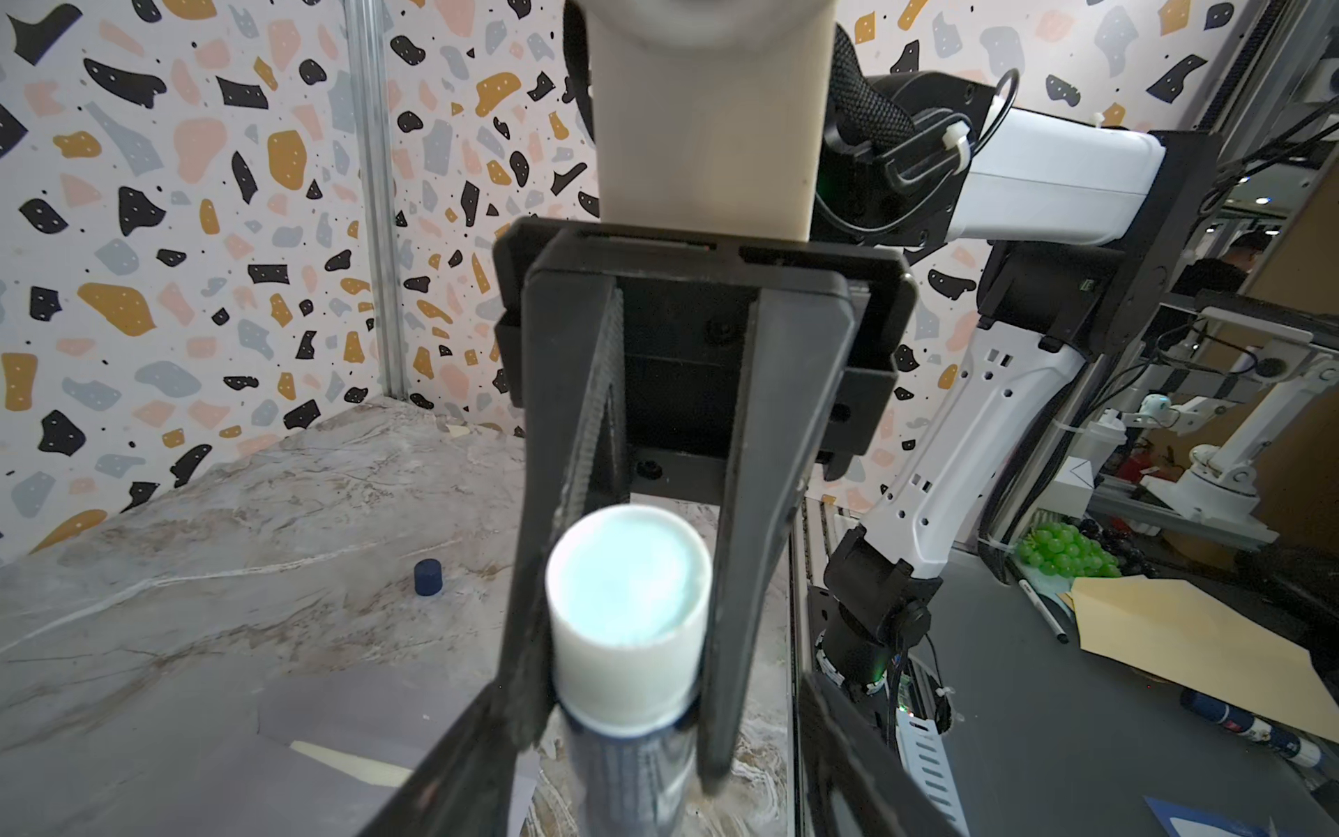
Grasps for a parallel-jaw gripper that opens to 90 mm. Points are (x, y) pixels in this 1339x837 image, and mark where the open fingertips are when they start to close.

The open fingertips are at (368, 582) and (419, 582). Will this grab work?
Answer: No

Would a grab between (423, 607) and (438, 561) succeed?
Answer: Yes

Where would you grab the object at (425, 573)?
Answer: [[394, 582], [461, 583]]

